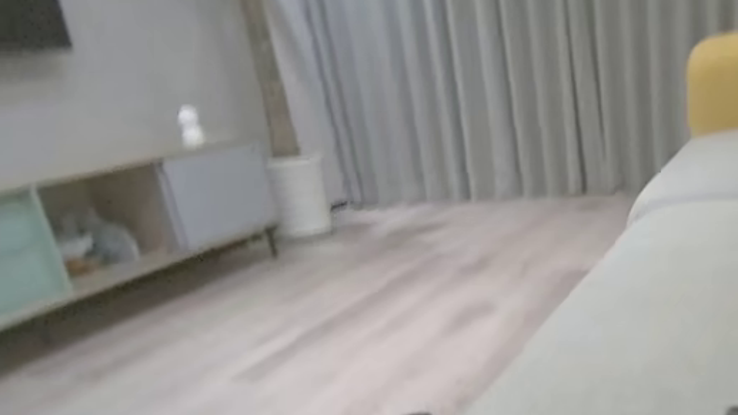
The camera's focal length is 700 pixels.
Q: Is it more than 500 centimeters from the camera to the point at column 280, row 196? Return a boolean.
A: false
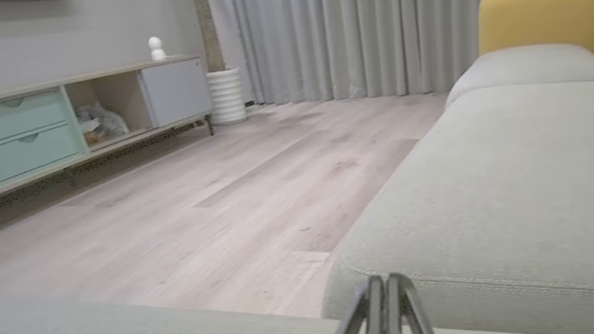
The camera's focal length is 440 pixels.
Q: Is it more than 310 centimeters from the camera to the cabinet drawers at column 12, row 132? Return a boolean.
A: false
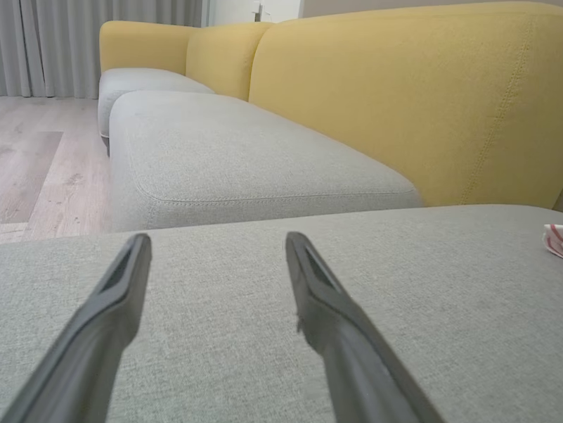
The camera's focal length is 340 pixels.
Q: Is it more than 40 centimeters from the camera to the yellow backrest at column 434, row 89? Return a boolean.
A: true
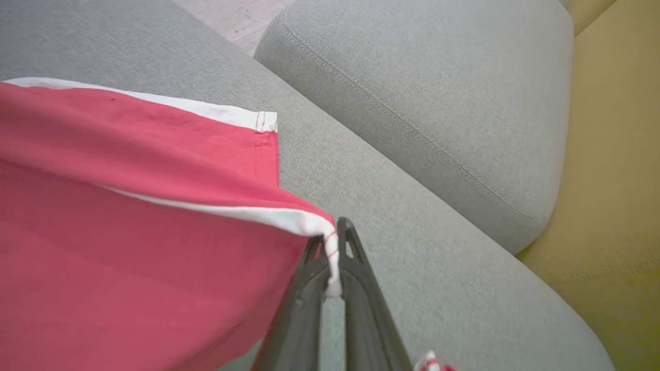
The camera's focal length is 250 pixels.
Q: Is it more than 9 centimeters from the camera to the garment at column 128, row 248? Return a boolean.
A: true
